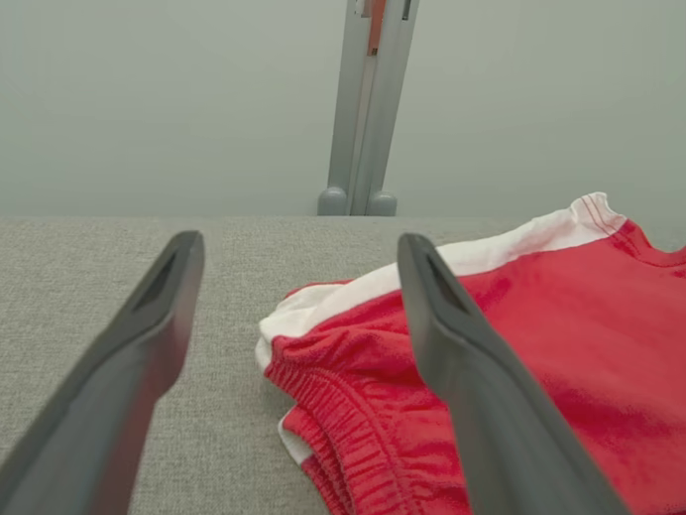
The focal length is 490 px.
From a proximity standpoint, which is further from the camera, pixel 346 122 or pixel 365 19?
pixel 346 122

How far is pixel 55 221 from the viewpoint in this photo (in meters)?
0.32

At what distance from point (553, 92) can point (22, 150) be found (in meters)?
0.68

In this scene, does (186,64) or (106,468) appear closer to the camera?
(106,468)

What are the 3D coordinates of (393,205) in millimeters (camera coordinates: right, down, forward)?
(70, -74, 690)

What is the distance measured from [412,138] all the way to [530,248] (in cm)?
38.7

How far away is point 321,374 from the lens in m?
0.18

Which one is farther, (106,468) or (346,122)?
(346,122)

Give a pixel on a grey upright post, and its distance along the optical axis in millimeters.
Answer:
(393, 54), 576 millimeters

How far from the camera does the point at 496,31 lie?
581 mm

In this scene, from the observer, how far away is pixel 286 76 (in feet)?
1.88

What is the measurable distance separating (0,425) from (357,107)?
1.738 feet

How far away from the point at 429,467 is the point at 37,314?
0.20 m

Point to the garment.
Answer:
[604,367]

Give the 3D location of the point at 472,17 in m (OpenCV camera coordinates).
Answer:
(0.152, -0.282, 0.566)

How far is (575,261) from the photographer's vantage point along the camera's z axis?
30.7 cm

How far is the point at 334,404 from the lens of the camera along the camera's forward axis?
17.2 cm

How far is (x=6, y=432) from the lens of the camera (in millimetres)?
177

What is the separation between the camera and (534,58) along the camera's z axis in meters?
0.61
